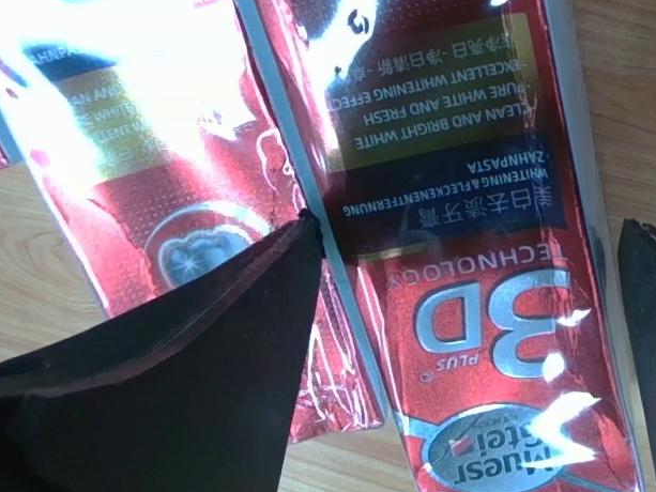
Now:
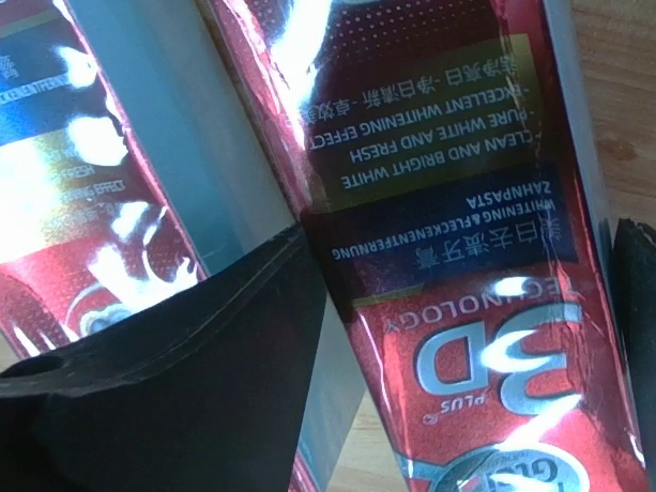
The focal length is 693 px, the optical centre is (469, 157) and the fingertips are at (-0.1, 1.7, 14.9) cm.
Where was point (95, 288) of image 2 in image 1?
[178, 214]
